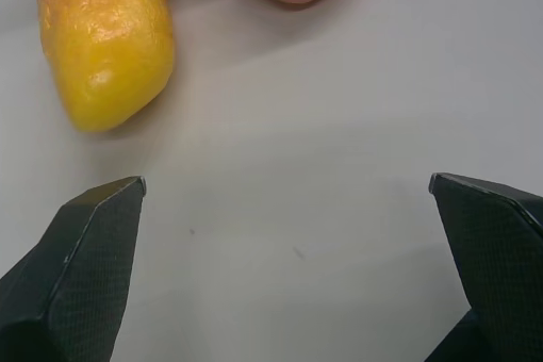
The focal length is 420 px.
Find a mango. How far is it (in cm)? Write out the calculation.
Pixel: (104, 28)
Endpoints: (42, 46), (166, 1)
Span in pixels = √((166 − 42)² + (46 − 1)²) = 132 px
Real span ≈ 5.2 cm
Depth = focal length × real span / span in pixels = 420 × 5.2 / 132 = 16.5 cm
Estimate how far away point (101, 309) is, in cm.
7.3
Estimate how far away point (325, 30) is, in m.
0.178
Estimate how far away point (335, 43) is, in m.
0.173
